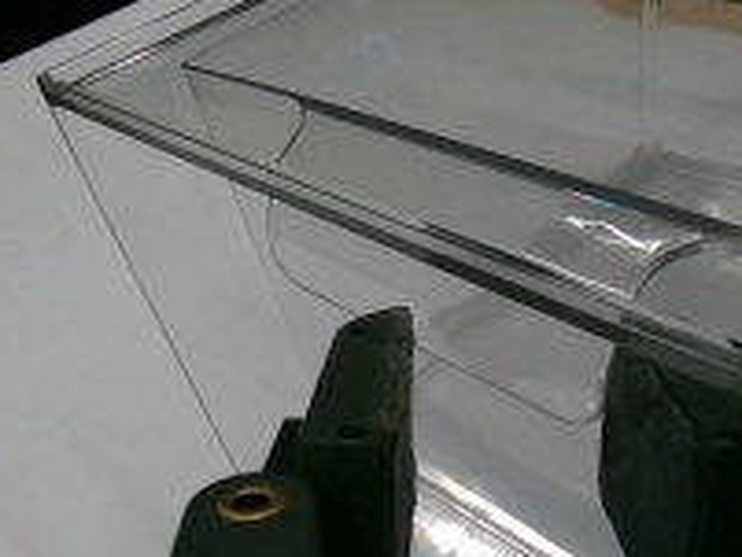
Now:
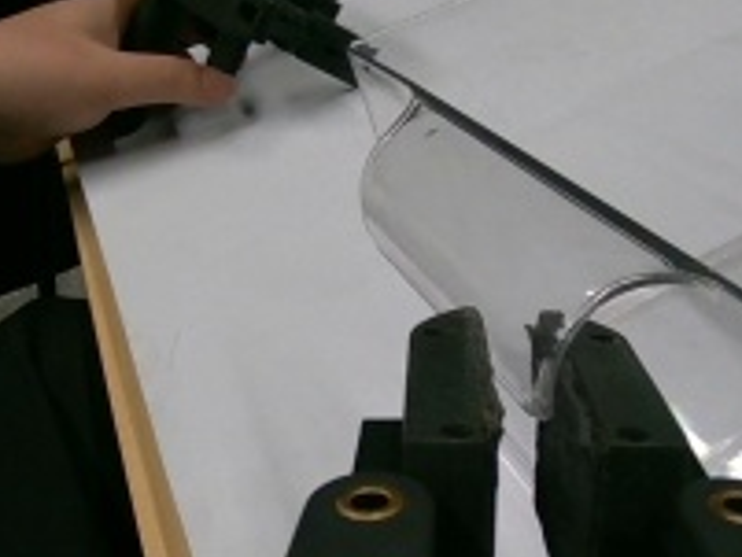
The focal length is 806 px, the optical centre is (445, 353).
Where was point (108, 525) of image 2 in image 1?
out of view
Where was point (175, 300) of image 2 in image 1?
out of view
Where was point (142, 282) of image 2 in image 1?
out of view
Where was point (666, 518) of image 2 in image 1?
on the gripper
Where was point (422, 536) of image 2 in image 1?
on the gripper
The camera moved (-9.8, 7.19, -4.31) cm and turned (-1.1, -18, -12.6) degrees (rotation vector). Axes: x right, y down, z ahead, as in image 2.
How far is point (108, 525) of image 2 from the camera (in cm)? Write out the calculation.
In image 1: out of view, so can't triangulate
Depth by eye ≈ 28.2 cm
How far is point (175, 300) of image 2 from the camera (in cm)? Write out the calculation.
In image 1: out of view, so can't triangulate
Depth by eye ≈ 30.0 cm
